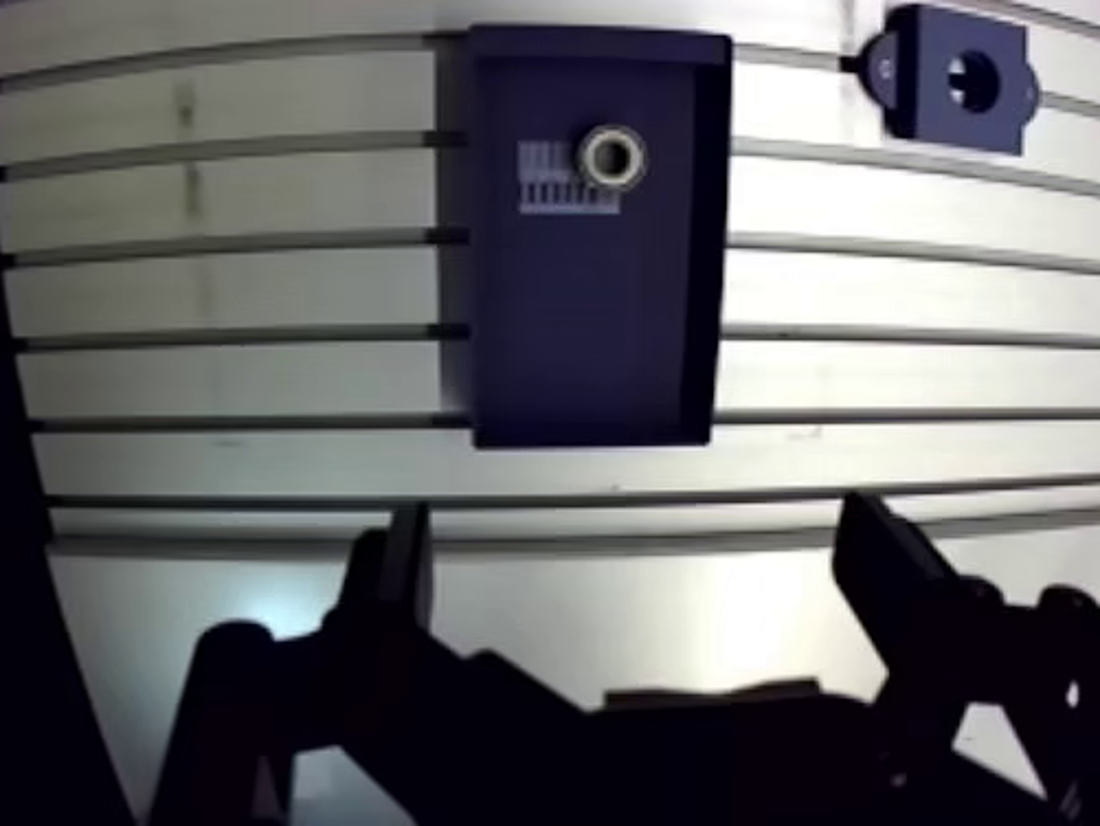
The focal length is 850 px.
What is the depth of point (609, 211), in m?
0.411
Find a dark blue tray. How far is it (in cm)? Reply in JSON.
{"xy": [585, 330], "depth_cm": 43.5}
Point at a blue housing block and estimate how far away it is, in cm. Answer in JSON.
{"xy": [960, 82], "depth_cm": 38.9}
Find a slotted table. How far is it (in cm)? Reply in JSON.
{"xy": [222, 264], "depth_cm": 42.3}
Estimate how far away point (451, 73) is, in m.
0.390
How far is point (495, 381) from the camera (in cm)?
44.4
